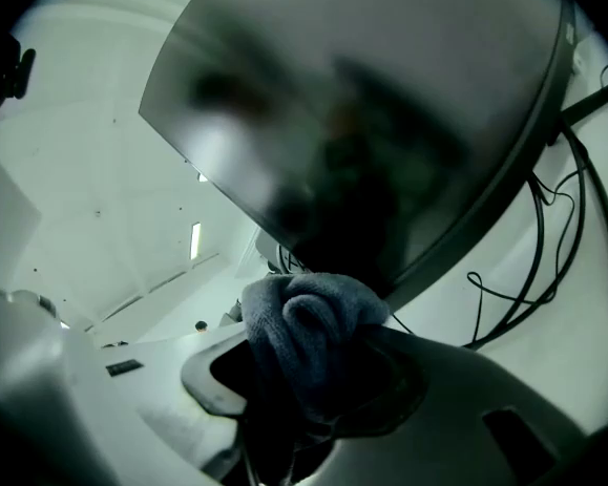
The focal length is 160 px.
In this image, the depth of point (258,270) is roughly 5.25 metres.
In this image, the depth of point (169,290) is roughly 3.64 metres.
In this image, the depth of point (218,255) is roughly 5.35 metres.
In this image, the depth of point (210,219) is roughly 4.03 metres.
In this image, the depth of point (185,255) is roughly 4.04 metres.
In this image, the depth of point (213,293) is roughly 4.31 metres.
